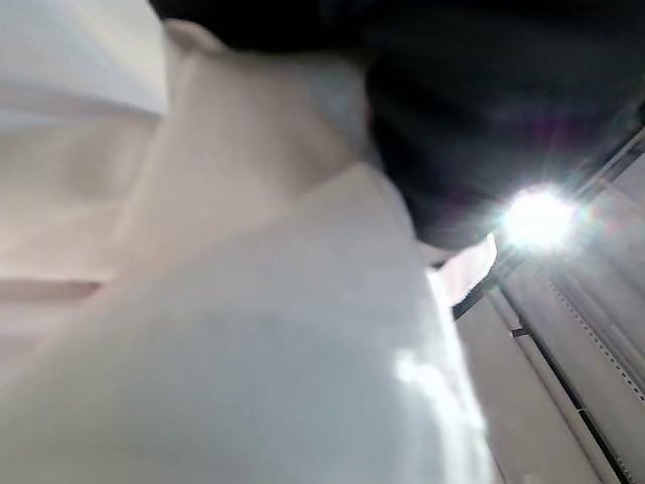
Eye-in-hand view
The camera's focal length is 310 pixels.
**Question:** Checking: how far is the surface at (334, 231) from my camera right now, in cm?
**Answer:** It's roughly 7.4 cm from the lens.

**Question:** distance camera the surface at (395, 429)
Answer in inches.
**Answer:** The camera is 2.8 in from the surface at (395, 429).

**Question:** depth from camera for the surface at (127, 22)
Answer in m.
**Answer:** It's 0.062 m away.

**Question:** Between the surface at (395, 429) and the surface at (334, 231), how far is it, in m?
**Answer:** ~0.047 m

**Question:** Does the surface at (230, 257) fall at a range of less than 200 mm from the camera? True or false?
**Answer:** True

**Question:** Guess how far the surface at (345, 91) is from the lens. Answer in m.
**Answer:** 0.069 m, roughly.

